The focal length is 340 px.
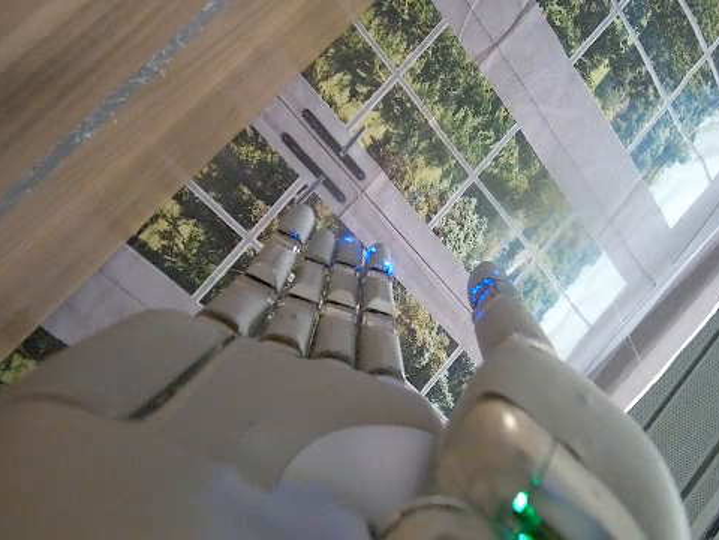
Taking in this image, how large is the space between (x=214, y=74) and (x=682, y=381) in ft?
5.339

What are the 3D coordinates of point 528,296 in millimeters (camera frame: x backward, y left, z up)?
(-621, -327, -47)

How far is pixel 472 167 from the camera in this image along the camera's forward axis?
572 mm

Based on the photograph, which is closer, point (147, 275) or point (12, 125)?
point (12, 125)

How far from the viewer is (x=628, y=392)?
659mm

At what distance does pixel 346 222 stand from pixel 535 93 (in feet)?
1.293

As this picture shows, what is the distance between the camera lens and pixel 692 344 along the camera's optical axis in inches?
45.94

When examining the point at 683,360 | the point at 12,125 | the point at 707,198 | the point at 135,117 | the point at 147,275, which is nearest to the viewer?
the point at 12,125

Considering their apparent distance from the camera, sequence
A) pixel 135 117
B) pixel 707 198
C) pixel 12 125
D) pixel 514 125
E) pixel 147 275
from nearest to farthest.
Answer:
pixel 12 125, pixel 135 117, pixel 147 275, pixel 514 125, pixel 707 198

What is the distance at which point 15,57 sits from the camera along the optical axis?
0.168m

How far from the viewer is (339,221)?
54.2cm

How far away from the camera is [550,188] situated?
1.969 ft

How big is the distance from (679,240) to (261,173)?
2.754ft

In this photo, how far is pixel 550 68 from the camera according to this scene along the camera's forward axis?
57.5cm

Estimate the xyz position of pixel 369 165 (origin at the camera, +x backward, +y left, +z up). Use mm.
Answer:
(-539, -18, 152)

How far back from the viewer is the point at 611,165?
0.615 metres

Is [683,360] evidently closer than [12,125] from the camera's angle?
No

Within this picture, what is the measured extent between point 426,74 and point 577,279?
457 mm

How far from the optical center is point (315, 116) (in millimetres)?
516

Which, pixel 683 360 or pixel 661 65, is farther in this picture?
pixel 683 360

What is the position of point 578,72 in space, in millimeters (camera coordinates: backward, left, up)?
(-584, -397, 328)

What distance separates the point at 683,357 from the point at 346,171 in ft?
4.795

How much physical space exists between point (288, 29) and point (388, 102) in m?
0.213
